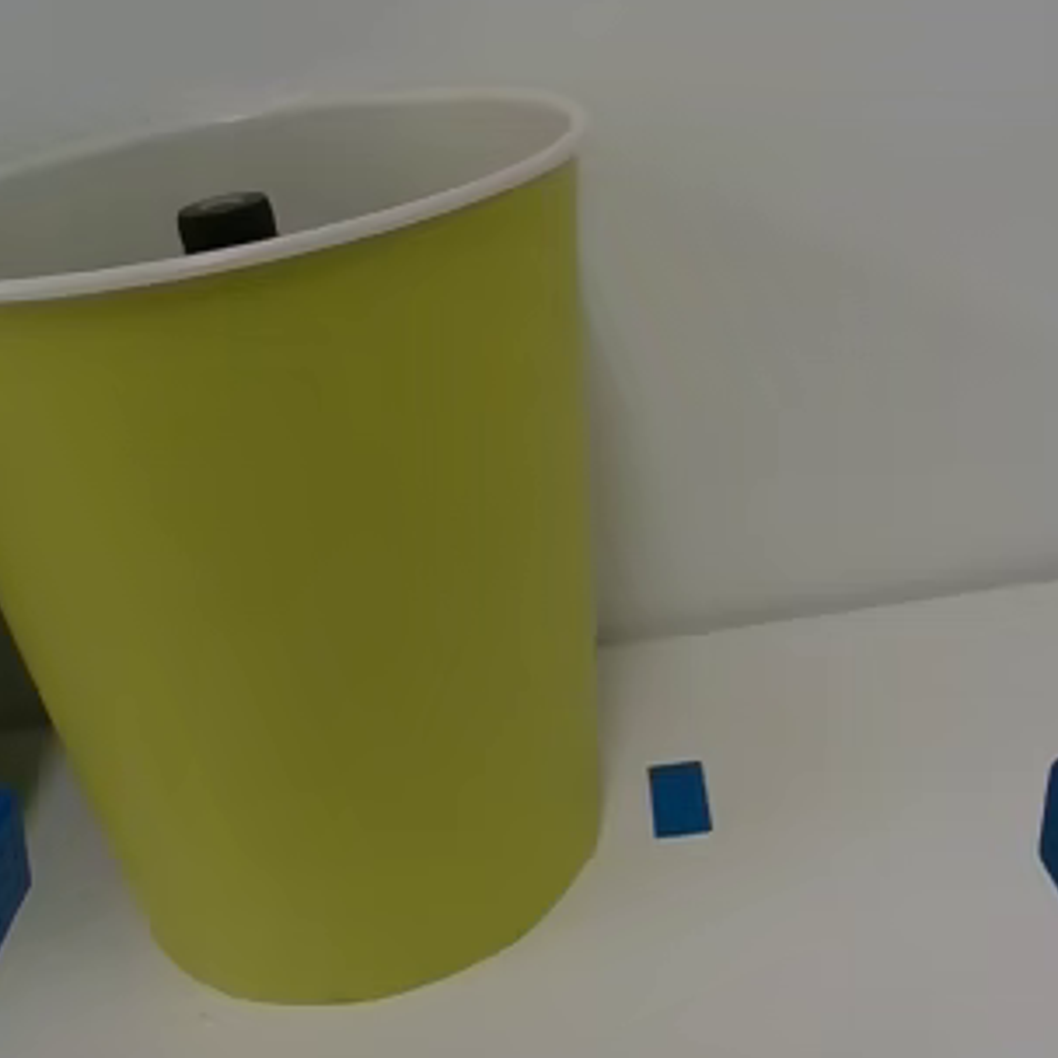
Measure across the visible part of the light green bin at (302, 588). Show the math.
Actual size ≈ 28.3 cm
Opposite edges: (189, 131), (359, 1001)
Size in pixels = √((359 − 189)² + (1001 − 131)²) = 886 px
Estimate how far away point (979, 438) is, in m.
0.528
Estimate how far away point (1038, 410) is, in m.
0.525
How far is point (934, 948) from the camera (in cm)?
38.5
